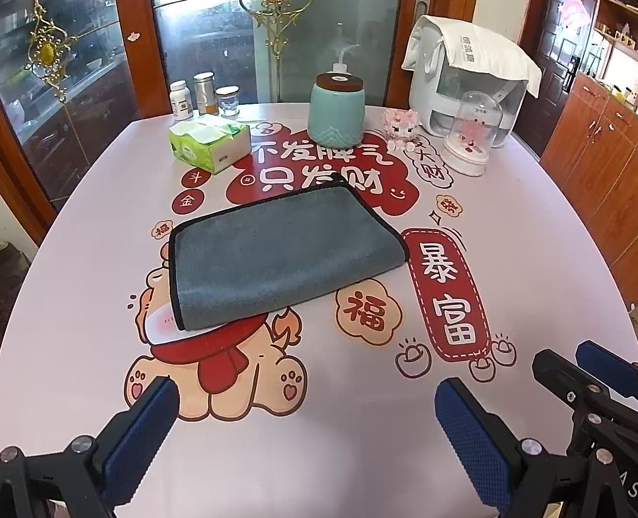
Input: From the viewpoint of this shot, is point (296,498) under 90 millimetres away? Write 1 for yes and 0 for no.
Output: 0
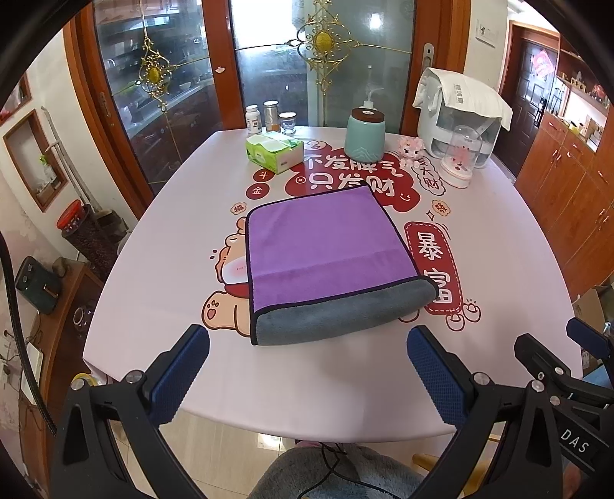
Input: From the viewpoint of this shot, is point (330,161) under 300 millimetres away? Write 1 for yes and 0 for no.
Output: 0
